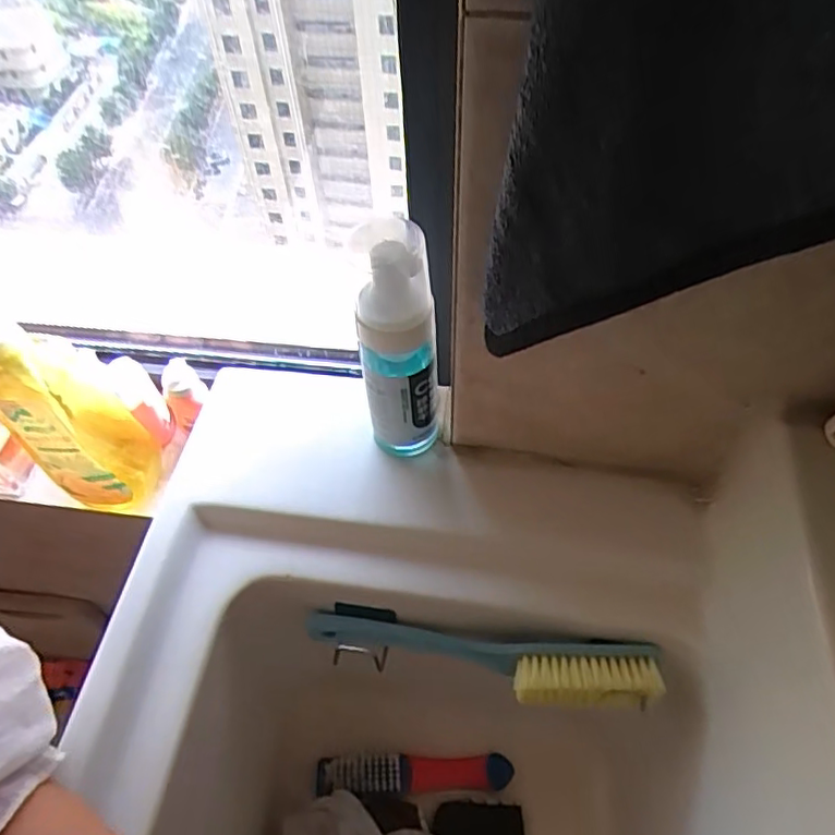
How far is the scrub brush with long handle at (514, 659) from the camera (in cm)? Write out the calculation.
Edges: (311, 637), (663, 682)
Real size across the view ≈ 23.1 cm
Size in the image = √((663 − 311)² + (682 − 637)²) = 355 px
Focal length ≈ 650 px
Depth = focal length × real size ÷ size in the image = 650 × 23.1 ÷ 355 = 42.3 cm
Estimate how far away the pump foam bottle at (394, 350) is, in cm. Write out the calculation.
Edges: (391, 216), (405, 456)
Real size across the view ≈ 15.0 cm
Size in the image = √((405 − 391)² + (456 − 216)²) = 240 px
Depth = focal length × real size ÷ size in the image = 650 × 15.0 ÷ 240 = 40.6 cm
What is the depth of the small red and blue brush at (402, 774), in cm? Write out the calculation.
Edges: (315, 775), (514, 774)
Real size across the view ≈ 15.9 cm
Size in the image = √((514 − 315)² + (775 − 774)²) = 199 px
Depth = focal length × real size ÷ size in the image = 650 × 15.9 ÷ 199 = 51.9 cm
